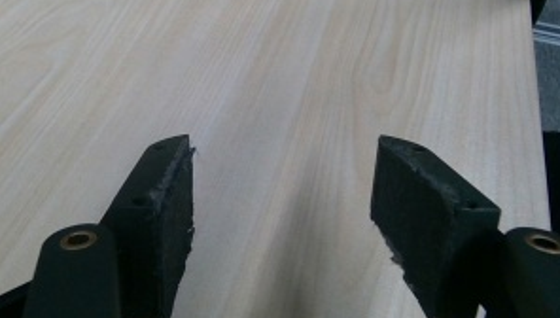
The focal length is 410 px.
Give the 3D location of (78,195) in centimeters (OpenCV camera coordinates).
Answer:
(-8.2, 1.5, 16.1)

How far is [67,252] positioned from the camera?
0.206 ft

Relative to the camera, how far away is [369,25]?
8.85 inches

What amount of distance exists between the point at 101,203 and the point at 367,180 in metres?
0.11

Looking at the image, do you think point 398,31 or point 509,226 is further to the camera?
point 398,31

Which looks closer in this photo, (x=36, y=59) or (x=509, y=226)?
(x=509, y=226)

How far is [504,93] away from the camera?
0.664 feet

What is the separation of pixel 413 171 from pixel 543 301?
34 millimetres

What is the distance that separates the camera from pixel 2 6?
22.1 centimetres

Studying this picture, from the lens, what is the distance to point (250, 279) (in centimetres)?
14.7

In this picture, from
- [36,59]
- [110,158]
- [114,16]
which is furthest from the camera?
[114,16]

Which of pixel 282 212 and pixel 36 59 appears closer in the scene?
pixel 282 212

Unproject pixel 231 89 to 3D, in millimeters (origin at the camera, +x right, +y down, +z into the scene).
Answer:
(-23, -33, 195)

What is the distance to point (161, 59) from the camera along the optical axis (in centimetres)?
20.4

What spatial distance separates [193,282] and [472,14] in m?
0.21

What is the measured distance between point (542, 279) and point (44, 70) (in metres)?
0.21

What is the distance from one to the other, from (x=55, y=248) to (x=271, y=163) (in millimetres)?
116

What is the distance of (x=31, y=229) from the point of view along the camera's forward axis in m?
0.15

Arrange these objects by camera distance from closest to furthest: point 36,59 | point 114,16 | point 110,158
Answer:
point 110,158
point 36,59
point 114,16

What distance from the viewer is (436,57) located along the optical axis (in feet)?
0.70

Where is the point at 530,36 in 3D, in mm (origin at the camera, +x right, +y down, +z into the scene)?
(133, -65, 226)

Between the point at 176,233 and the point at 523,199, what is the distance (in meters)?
0.15

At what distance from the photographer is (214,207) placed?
0.529 ft
